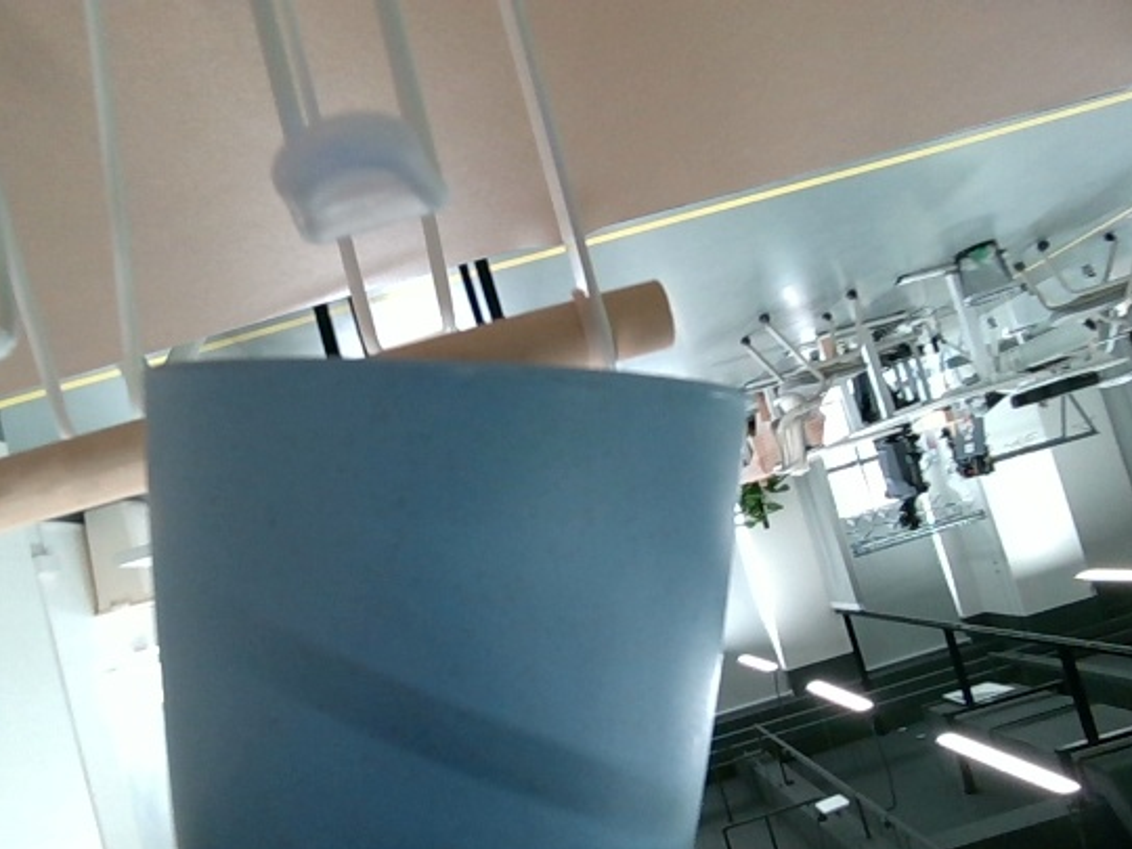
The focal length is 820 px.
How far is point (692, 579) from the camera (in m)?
0.094
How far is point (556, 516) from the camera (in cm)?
8.3
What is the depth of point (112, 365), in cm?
55.1
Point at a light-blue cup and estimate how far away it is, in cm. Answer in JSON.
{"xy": [443, 577], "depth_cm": 8.3}
